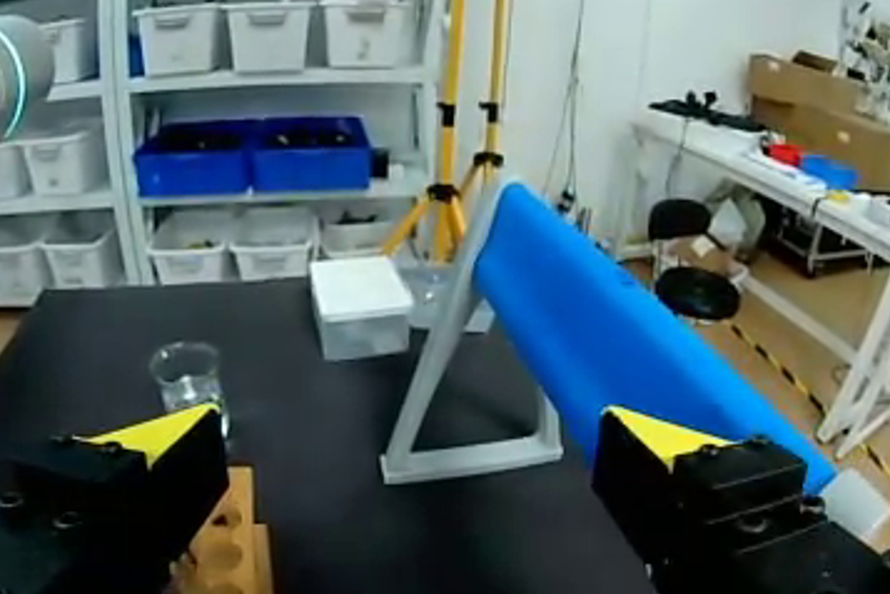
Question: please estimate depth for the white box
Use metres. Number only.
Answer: 0.578

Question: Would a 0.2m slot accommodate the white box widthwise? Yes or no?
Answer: yes

